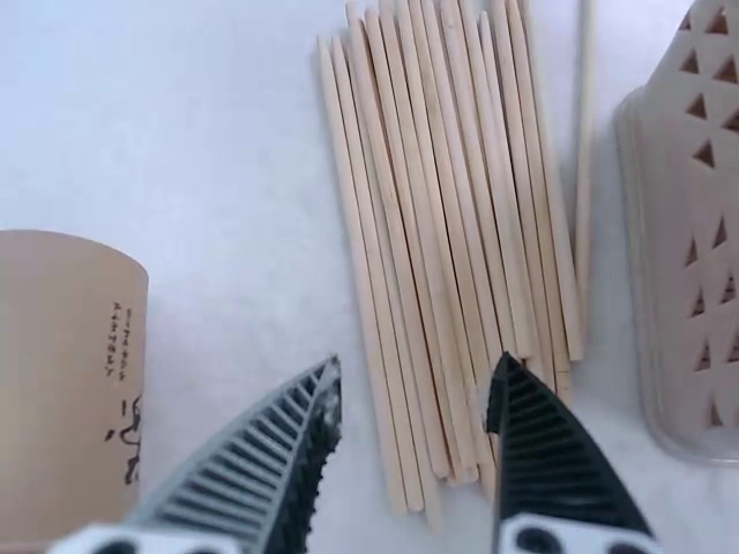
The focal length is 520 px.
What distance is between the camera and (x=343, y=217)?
0.657 ft

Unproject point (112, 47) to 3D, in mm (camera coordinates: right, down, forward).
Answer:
(-115, -103, 233)

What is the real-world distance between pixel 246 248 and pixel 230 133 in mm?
52

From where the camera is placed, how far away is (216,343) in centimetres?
18.9

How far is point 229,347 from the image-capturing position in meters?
0.19

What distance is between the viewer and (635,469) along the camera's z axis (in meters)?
0.17

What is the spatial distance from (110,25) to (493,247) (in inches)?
7.82

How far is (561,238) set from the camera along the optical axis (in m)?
0.19

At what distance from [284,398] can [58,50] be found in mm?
215

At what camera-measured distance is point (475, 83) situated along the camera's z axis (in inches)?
8.21

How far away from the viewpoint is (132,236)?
0.670 ft

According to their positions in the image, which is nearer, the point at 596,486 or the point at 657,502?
the point at 596,486

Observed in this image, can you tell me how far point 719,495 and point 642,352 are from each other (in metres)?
0.05

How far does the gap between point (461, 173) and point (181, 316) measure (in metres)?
0.12

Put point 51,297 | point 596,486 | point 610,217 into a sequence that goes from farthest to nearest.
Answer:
point 610,217
point 51,297
point 596,486

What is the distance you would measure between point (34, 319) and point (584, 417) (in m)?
0.17

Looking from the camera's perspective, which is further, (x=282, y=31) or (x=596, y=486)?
(x=282, y=31)

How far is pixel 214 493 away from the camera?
0.09 meters

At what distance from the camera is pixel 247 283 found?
0.20m

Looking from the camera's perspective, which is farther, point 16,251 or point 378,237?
point 378,237

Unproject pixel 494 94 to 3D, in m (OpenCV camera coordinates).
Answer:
(0.049, -0.073, 0.207)

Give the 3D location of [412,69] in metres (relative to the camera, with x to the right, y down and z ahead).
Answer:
(0.017, -0.084, 0.211)

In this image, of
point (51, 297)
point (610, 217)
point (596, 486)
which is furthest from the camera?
point (610, 217)
